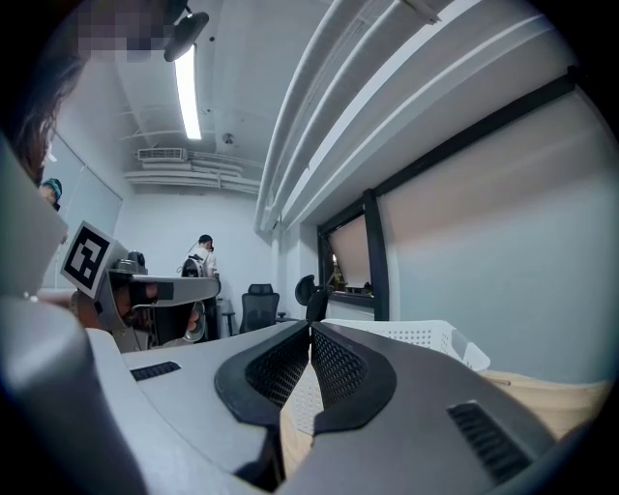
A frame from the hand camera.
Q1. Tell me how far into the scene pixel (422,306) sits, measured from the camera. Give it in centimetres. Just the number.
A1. 75.0

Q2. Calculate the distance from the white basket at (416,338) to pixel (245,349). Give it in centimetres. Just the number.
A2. 45.4

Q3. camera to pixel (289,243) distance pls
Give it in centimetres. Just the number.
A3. 225.1

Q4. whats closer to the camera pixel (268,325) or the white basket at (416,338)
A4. white basket at (416,338)

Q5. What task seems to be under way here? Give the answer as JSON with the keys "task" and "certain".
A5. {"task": "unclear; possibly handling items with grippers near a white basket", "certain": false}

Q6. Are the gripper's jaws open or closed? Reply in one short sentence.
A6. The jaws look closed, with their tips meeting at the far end.

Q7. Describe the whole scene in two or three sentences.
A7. This is a fisheye view of a white room with exposed pipes and a bright strip light on the ceiling, and a dark-framed window on the right. A gripper with black textured fingers fills the foreground, with a white perforated basket just beyond it. Further back there is a black office chair, a person in a white top and dark cap, and on the left another device bearing a black-and-white square marker.

